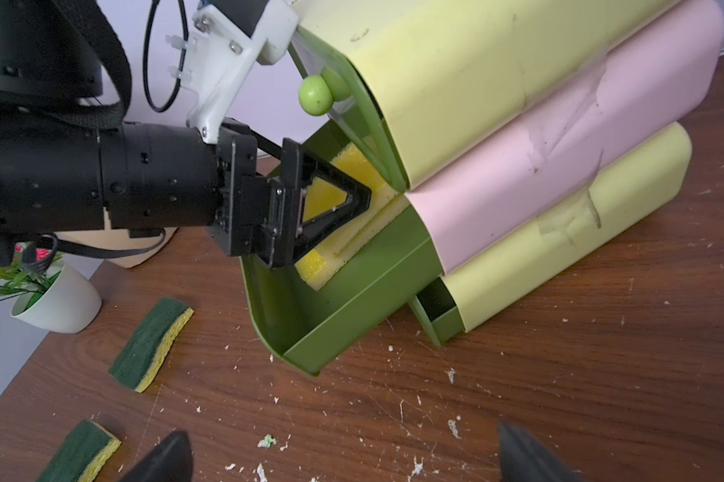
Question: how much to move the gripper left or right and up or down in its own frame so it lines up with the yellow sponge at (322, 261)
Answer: left by 0.1 inches; down by 2.2 inches

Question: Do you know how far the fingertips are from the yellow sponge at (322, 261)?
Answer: approx 8.1 inches

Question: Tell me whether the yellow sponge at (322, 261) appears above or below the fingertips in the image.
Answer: above

